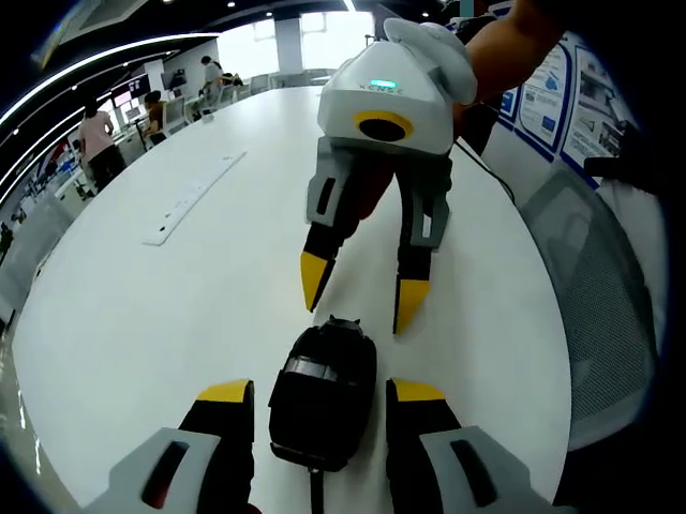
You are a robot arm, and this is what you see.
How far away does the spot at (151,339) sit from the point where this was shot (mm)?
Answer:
About 174 millimeters
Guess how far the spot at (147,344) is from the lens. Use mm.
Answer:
About 171 millimeters
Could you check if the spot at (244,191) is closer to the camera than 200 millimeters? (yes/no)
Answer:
No
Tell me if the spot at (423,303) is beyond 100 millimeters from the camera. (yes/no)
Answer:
Yes
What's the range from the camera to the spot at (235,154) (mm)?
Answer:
About 428 millimeters
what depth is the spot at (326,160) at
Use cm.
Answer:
About 14.9 centimeters
